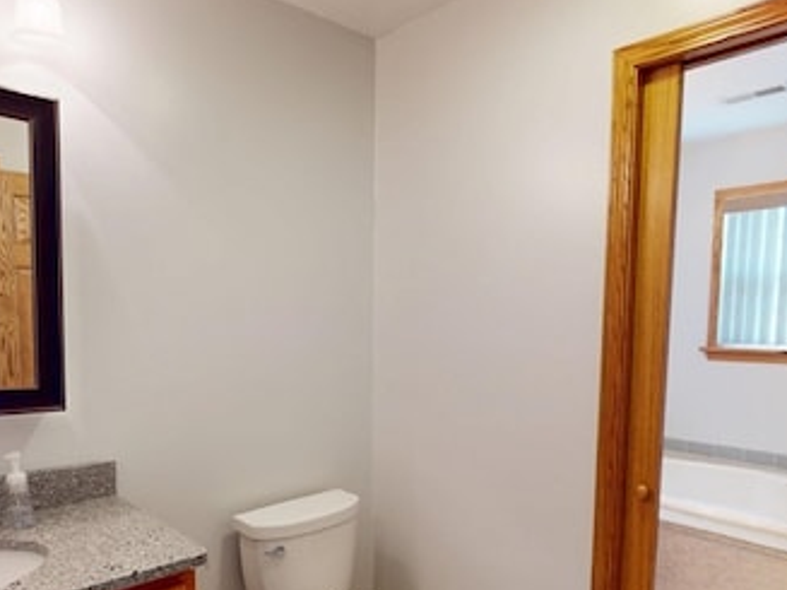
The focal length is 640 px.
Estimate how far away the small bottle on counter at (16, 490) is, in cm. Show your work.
Edge pixels: (19, 452), (19, 529)
True size ≈ 18.2 cm
Apparent size = 529 - 452 = 77 px
Distance = focal length · true size / apparent size = 640 · 18.2 / 77 = 151.3 cm
